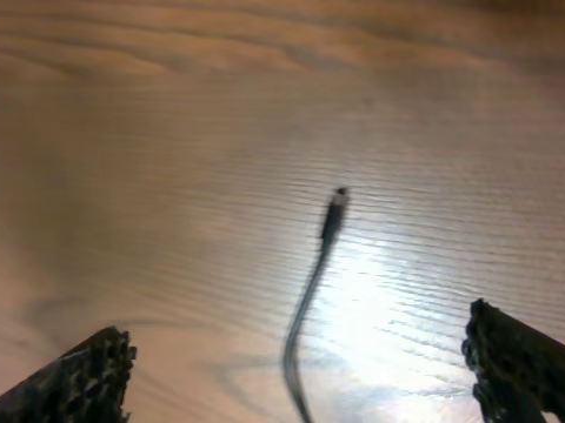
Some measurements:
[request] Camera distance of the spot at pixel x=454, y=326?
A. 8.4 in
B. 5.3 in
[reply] A
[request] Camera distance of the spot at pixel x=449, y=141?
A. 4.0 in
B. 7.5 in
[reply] B
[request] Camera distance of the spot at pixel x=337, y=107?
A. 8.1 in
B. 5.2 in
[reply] A
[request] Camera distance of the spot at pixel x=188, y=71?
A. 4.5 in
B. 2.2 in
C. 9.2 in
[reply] C
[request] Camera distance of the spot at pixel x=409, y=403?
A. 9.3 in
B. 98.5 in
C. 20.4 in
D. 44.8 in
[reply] A
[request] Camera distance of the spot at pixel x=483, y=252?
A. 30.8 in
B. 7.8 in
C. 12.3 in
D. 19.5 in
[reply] B
